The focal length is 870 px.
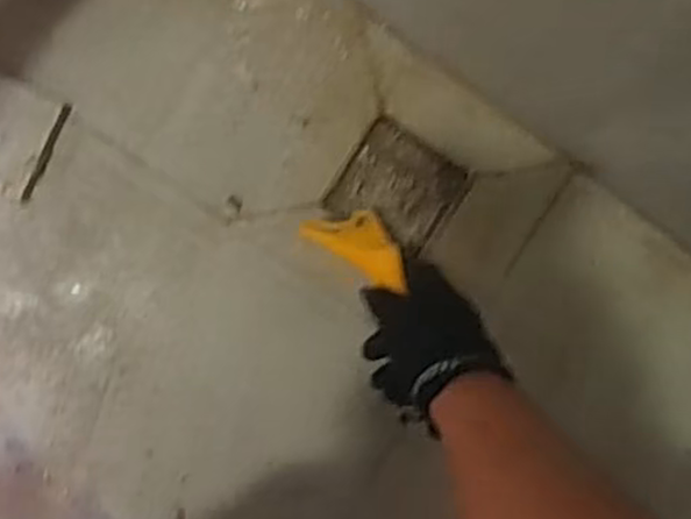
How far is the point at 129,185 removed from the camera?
27.83 inches

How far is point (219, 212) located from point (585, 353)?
13.31 inches

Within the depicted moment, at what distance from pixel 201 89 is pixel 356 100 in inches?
5.09

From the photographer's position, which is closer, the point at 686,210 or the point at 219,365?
the point at 686,210

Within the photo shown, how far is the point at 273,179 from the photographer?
724mm

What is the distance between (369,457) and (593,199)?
11.68 inches

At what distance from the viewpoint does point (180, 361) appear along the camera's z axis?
709 mm

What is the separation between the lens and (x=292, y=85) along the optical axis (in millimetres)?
729

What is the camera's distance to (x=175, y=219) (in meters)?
0.71

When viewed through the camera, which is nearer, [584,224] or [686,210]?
[686,210]

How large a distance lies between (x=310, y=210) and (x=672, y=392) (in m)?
0.36

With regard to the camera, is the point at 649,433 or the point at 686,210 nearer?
the point at 686,210

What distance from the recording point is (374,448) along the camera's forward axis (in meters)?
0.72

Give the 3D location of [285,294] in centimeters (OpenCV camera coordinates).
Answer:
(-4.9, 2.9, 71.6)

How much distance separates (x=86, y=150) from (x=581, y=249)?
0.43 m

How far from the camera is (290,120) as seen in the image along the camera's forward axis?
72.9 cm

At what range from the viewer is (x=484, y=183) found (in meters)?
0.75

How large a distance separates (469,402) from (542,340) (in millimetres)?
301

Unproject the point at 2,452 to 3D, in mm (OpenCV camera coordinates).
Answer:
(-274, 154, 690)

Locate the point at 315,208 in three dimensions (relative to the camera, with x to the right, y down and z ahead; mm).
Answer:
(-25, -42, 731)

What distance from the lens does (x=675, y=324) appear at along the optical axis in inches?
30.34
